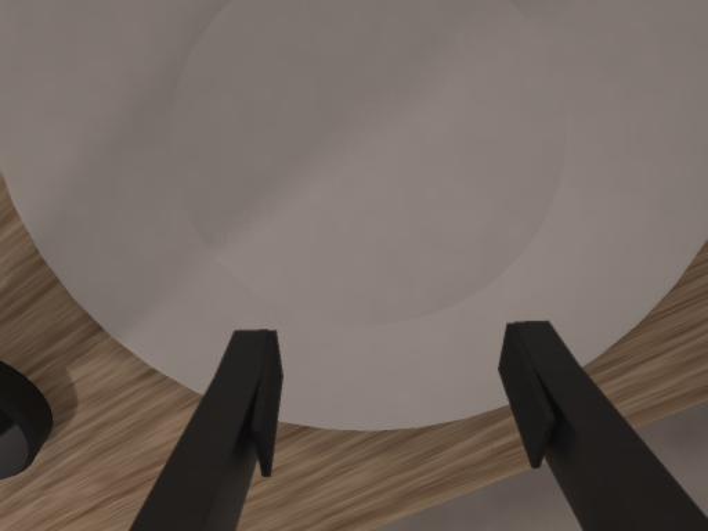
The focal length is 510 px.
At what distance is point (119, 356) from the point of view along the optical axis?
0.859 feet

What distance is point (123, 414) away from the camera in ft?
0.938

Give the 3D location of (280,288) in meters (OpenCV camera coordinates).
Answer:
(-0.034, 0.010, 0.233)

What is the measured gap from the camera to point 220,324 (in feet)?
0.775

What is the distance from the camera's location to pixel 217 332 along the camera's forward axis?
237 mm

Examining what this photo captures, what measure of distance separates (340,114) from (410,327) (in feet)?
0.347

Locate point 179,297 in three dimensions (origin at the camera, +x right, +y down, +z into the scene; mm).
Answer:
(-78, 14, 227)

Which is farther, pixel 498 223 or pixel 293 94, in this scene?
pixel 498 223

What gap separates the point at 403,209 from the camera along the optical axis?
21.0cm

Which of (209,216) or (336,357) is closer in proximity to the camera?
(209,216)

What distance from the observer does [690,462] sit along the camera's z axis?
0.531 meters

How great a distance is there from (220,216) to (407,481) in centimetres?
20.7

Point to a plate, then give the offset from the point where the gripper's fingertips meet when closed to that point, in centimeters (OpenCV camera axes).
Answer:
(358, 181), offset (-0.8, -5.6, 6.3)

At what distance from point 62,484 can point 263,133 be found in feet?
0.894

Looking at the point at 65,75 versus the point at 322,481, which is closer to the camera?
the point at 65,75

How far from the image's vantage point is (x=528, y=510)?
0.597 m

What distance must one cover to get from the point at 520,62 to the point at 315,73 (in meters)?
0.072

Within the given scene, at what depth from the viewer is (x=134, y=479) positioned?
31.9 centimetres
